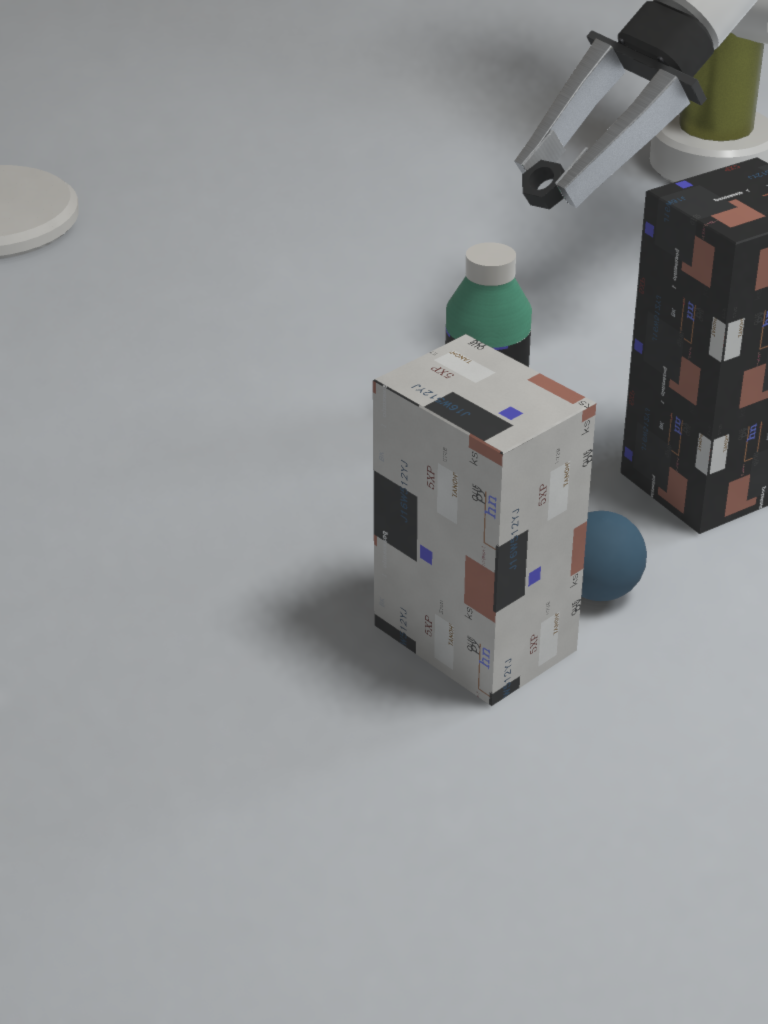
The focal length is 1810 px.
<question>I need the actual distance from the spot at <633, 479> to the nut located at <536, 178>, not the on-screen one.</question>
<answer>0.202 m.</answer>
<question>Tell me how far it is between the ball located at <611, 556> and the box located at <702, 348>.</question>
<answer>0.127 m.</answer>
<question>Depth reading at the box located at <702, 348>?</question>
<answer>0.993 m.</answer>
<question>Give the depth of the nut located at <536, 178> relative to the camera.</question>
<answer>1.134 m.</answer>
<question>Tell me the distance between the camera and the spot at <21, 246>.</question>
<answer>1.325 m.</answer>
